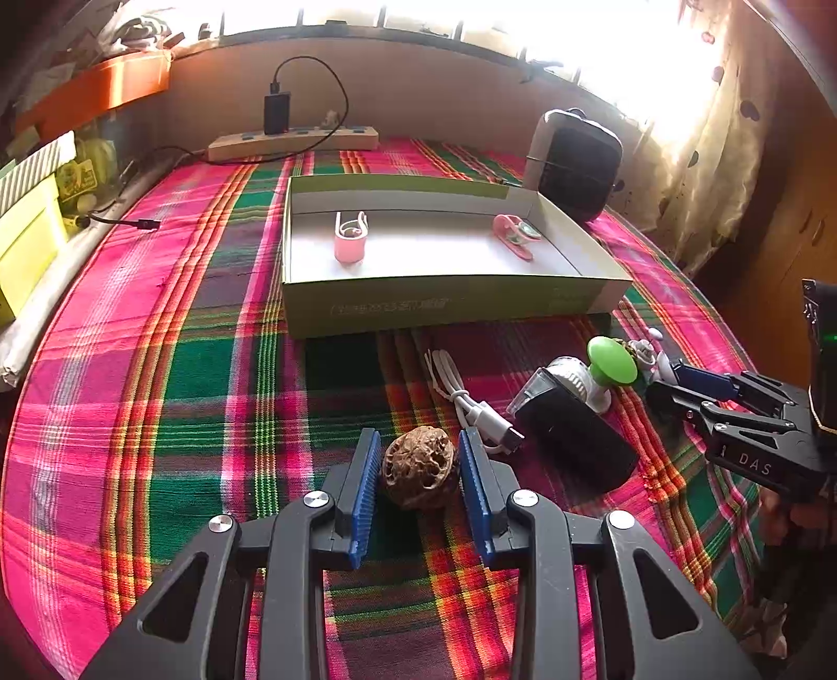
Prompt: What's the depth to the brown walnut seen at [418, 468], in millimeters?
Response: It's 101 millimeters away.

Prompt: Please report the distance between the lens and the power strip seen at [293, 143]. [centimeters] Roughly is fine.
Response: Its depth is about 36 centimeters.

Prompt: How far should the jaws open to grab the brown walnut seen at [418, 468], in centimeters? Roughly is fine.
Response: Maybe 3 centimeters.

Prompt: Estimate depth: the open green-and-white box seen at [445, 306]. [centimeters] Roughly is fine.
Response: It's roughly 17 centimeters from the lens.

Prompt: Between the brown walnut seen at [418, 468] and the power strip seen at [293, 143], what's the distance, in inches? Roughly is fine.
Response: Around 18 inches, point to point.

